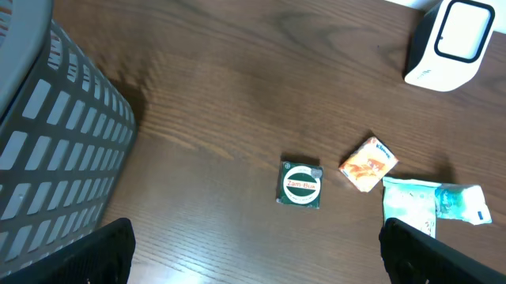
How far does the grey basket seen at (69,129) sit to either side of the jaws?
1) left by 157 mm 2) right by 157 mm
1
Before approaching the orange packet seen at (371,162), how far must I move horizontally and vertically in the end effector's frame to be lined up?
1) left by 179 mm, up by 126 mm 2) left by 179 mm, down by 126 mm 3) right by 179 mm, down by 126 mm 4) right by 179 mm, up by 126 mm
3
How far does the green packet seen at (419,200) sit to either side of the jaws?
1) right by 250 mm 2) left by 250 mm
1
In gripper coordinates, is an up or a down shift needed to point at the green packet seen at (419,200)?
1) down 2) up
1
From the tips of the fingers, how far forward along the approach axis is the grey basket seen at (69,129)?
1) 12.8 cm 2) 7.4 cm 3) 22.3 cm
1
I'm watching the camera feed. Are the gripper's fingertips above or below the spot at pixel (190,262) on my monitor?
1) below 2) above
2
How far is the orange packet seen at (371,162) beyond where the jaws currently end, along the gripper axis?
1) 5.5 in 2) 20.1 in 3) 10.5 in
3
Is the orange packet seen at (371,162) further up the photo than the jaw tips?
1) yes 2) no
1
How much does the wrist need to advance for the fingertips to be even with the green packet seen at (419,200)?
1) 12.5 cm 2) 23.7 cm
2
